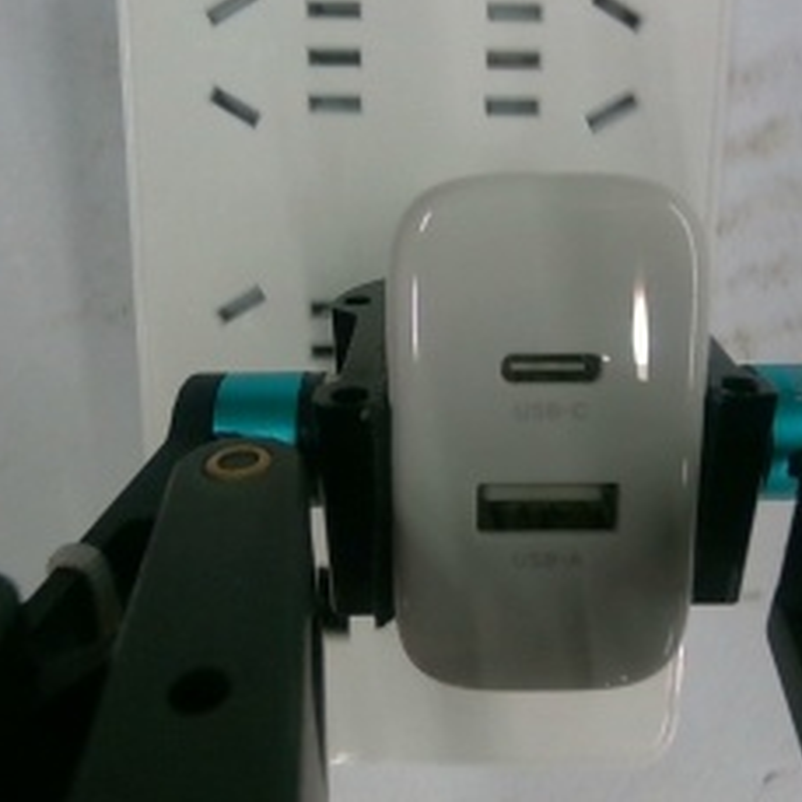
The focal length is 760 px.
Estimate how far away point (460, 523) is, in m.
0.087
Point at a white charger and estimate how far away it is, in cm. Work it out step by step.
Position in the image: (548, 337)
Edges: (548, 176), (548, 688)
Size in pixels = 688 - 176 = 512 px
Real size ≈ 5.9 cm
Distance = focal length * real size / size in pixels = 760 * 5.9 / 512 = 8.8 cm
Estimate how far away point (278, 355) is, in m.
0.114
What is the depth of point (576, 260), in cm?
8.2
